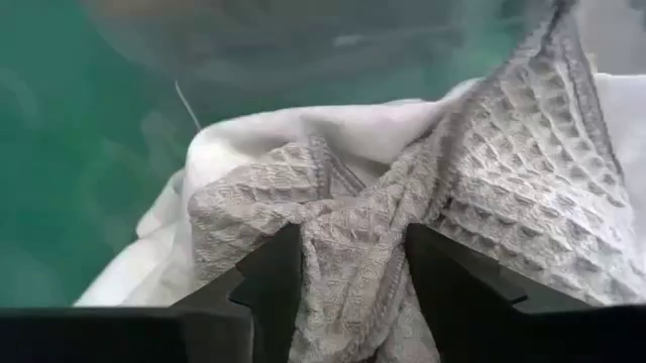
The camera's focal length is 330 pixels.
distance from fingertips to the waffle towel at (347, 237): 0.5 centimetres.
